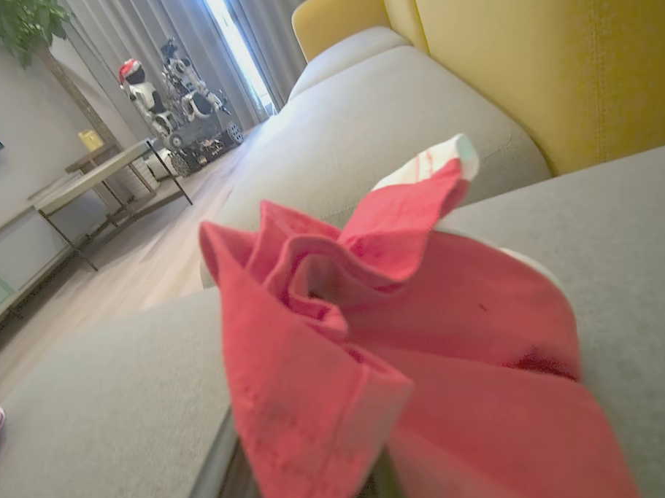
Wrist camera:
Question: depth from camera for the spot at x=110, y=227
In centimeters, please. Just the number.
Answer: 282.8

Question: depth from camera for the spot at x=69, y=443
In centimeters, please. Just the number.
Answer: 27.4

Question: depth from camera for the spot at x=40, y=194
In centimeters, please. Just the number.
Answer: 235.1

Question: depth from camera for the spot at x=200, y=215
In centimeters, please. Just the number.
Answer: 204.6

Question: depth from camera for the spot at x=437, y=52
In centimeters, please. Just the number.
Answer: 109.8

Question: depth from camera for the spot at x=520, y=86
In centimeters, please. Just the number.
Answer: 53.6

